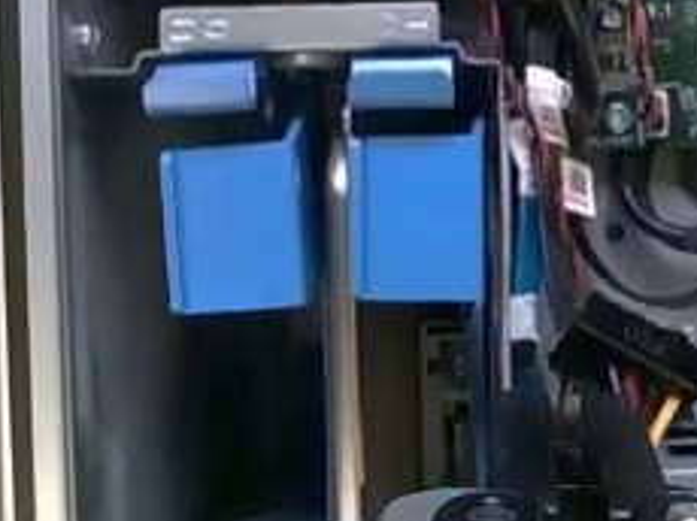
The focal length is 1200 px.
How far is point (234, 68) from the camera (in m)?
0.187
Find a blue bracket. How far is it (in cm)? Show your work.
Position in the image: (419, 204)
Endpoints: (416, 56), (416, 301)
Size in the image = 301 - 56 = 245 px
Physical size ≈ 3.9 cm
Distance = focal length · physical size / size in the image = 1200 · 3.9 / 245 = 19.1 cm
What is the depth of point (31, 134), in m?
0.178
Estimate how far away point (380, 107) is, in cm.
19.2
